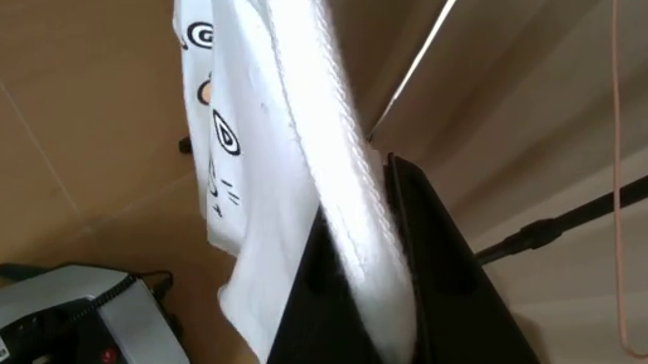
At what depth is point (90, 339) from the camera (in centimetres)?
90.2

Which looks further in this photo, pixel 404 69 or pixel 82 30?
pixel 82 30

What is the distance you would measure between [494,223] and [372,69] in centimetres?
51.1

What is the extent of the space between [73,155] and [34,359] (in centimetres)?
62.3

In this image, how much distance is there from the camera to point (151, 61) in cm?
147.8

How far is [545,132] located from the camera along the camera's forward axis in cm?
78.8

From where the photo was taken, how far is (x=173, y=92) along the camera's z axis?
1443 mm

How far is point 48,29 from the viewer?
1.43 metres

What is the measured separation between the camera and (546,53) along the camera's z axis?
0.65 metres

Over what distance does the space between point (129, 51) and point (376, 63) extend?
36.63 inches

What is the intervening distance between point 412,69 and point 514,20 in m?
0.27

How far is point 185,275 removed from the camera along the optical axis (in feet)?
4.00

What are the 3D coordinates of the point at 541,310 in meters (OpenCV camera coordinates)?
(0.567, 0.335, 1.024)

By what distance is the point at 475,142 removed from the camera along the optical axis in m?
0.90

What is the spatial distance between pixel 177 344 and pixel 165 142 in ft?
2.26

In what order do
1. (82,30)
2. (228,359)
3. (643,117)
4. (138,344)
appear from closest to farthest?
1. (643,117)
2. (138,344)
3. (228,359)
4. (82,30)

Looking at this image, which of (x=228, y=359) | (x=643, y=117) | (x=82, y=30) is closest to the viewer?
(x=643, y=117)

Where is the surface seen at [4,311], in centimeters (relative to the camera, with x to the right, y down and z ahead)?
(-66.4, 27.1, 87.3)

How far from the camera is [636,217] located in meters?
0.72

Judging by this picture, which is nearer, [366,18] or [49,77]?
[366,18]

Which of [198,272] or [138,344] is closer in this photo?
[138,344]

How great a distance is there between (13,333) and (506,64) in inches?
45.00

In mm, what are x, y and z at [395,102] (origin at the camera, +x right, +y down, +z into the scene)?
(188, -208, 1058)
